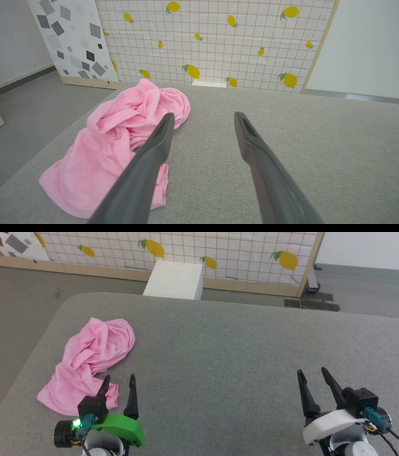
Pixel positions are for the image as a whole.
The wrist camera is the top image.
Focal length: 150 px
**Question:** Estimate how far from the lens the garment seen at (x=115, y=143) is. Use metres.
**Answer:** 0.223 metres

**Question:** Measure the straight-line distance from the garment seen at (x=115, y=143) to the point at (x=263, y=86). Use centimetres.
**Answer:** 89.6 centimetres

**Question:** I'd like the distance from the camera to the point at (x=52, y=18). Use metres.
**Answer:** 0.936 metres

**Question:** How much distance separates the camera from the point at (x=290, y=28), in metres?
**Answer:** 0.747 metres

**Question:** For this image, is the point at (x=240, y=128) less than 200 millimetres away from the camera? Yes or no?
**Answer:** yes

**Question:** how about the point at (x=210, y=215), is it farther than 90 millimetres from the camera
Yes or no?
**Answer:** yes

